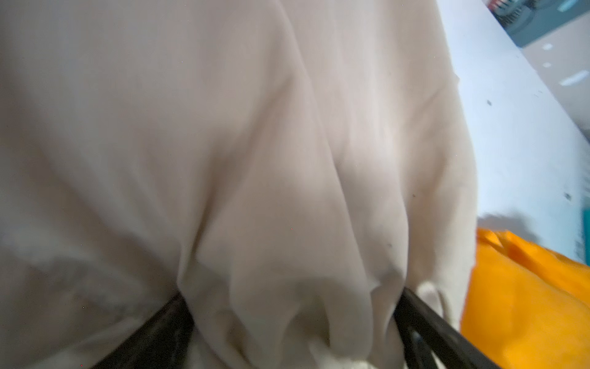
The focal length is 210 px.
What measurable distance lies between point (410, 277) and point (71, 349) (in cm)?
13.6

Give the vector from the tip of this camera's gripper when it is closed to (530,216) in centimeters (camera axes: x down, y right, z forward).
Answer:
(-0.6, 30.4, 17.1)

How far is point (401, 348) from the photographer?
0.271 ft

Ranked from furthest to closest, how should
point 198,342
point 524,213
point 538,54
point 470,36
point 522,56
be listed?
point 538,54, point 522,56, point 524,213, point 470,36, point 198,342

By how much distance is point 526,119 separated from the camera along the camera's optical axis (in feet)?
0.908

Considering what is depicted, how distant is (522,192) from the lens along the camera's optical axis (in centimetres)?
25.8

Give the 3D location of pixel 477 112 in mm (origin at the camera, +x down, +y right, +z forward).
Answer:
(-67, 196, 220)

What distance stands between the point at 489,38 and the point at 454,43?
0.080m

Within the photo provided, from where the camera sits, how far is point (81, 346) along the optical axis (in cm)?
7.4

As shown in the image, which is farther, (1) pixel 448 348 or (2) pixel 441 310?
(2) pixel 441 310

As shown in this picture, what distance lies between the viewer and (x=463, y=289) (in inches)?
3.88

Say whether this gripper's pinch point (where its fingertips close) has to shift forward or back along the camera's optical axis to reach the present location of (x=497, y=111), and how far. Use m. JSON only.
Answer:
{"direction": "forward", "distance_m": 0.147}

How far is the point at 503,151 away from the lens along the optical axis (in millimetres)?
242

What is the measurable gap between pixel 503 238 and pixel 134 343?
299mm

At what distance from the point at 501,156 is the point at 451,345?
0.272m

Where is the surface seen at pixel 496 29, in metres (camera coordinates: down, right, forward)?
(-0.170, 0.245, 0.251)

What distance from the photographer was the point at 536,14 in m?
0.268

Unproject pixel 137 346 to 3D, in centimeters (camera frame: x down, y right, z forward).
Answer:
(4.8, -4.8, 6.4)

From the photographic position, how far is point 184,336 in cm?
8.3

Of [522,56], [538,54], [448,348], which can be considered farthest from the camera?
[538,54]

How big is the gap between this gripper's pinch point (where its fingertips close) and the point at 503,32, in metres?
0.382

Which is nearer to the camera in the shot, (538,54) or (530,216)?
(530,216)

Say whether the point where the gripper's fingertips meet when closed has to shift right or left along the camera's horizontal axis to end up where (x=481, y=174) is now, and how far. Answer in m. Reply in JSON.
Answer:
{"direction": "right", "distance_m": 0.198}

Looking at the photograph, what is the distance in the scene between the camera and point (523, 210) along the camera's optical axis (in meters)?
0.257

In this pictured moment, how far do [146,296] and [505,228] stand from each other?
33.3cm

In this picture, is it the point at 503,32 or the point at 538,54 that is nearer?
the point at 503,32
